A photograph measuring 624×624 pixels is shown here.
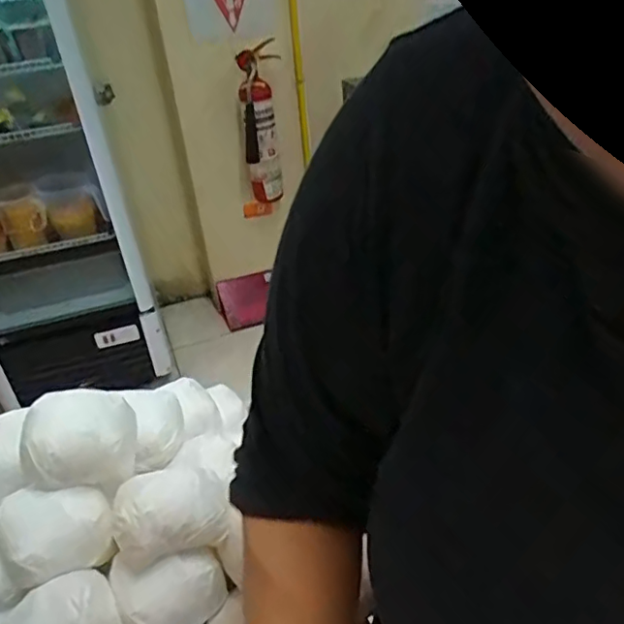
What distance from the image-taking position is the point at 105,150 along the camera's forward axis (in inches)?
64.50

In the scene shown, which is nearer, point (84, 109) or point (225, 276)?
point (84, 109)

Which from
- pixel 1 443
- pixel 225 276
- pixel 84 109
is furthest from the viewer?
pixel 225 276

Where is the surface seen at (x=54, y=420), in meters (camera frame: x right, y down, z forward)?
(-0.199, 0.084, 0.451)

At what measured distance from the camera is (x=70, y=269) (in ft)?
5.753

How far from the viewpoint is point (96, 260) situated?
1.796 metres

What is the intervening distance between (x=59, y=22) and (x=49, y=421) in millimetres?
1137

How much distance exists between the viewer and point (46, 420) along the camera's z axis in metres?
0.450

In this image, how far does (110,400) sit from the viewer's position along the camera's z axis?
0.490 meters

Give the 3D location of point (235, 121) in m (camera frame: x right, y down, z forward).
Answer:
(-0.266, -0.665, 2.035)

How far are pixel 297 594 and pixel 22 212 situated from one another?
1536mm

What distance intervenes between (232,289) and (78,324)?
641 mm

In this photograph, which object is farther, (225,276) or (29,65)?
(225,276)

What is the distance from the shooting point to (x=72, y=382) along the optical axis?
1.828 m

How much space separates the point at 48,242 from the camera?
1.631m

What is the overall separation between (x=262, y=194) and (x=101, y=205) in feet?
1.717

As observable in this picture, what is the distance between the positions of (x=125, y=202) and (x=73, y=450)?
1.504 metres

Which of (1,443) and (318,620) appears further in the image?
(1,443)

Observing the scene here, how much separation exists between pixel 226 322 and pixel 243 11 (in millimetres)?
1111

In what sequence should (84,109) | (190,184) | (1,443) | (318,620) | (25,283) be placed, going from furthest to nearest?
(190,184) > (25,283) > (84,109) > (1,443) > (318,620)

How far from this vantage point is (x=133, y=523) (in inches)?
16.70

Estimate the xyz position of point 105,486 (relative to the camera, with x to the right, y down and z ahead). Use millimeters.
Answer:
(-165, 139, 464)

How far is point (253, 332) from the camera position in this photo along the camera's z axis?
7.361ft
